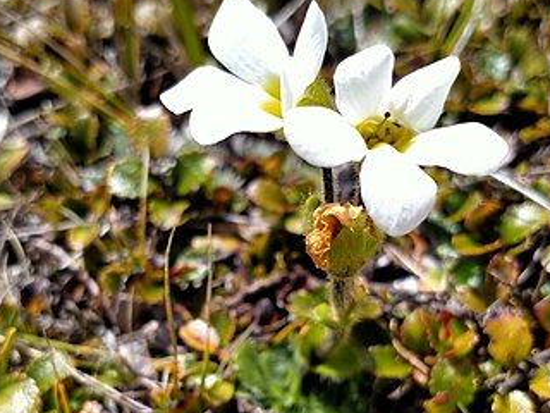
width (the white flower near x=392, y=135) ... 1.9 centimeters
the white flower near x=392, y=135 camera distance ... 12.8 centimeters
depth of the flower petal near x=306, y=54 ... 12.4 centimeters
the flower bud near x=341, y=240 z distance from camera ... 12.7 centimeters
